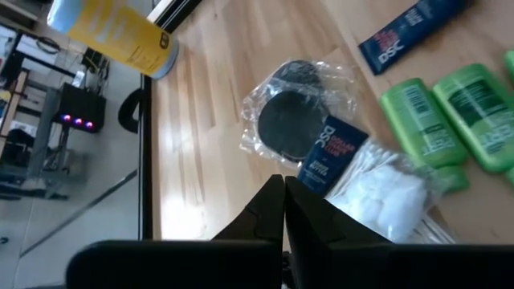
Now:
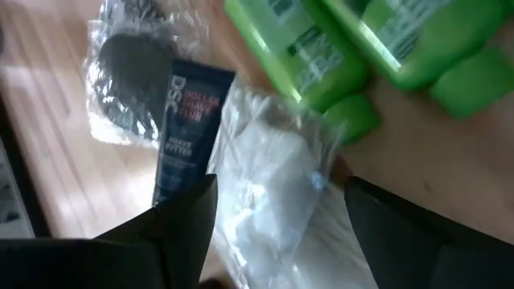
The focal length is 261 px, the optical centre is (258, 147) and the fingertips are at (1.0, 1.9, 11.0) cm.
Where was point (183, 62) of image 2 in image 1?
[336, 119]
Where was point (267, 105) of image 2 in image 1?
[395, 157]
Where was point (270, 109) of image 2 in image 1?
[396, 160]
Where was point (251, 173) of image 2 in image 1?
[382, 192]
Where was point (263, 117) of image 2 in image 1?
[391, 164]
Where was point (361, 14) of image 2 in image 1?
[470, 126]
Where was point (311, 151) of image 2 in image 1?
[423, 189]
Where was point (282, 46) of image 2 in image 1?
[414, 130]
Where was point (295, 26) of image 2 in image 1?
[427, 121]
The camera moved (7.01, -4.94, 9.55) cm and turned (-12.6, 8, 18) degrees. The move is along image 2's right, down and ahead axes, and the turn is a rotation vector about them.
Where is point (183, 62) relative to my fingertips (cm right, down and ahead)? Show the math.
Match in image 1: (336, 119)
Lens distortion: small
Corrected for the turn = (336, 119) rotated by (12.6, -8, -18) degrees = (280, 43)
Disparity in x = 280 - 183 = 97 px
Pixels from centre = 280 - 258 = 22 px
Depth = (focal length × move right - pixels from centre × move ahead) / disparity = (261 × 7.01 - 22 × 9.55) / 97 = (1829.61 - 210.1) / 97 = 1619.51 / 97 = 16.7 cm
Right of the camera = (x - centre x) × depth / focal length = (183 - 258) × 16.7 / 261 = -4.8 cm
Down from the camera = (y - centre y) × depth / focal length = (62 - 147) × 16.7 / 261 = -5.4 cm
From the fingertips = (right, down, depth) - fingertips = (-4.8, -5.4, 16.7) - (1.0, 1.9, 11.0) = (-5.8, -7.3, 5.7) cm
Between the fingers? no
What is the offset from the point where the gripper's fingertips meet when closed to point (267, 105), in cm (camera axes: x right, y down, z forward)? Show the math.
Match in image 1: (395, 157)
Lens distortion: small
Corrected for the turn = (395, 157) rotated by (12.6, -8, -18) degrees = (343, 65)
Disparity in x = 343 - 267 = 76 px
Pixels from centre = 343 - 258 = 85 px
Depth = (focal length × move right - pixels from centre × move ahead) / disparity = (261 × 7.01 - 85 × 9.55) / 76 = (1829.61 - 811.75) / 76 = 1017.86 / 76 = 13.4 cm
Right of the camera = (x - centre x) × depth / focal length = (267 - 258) × 13.4 / 261 = 0.5 cm
Down from the camera = (y - centre y) × depth / focal length = (105 - 147) × 13.4 / 261 = -2.2 cm
From the fingertips = (right, down, depth) - fingertips = (0.5, -2.2, 13.4) - (1.0, 1.9, 11.0) = (-0.5, -4.1, 2.4) cm
Between the fingers? no
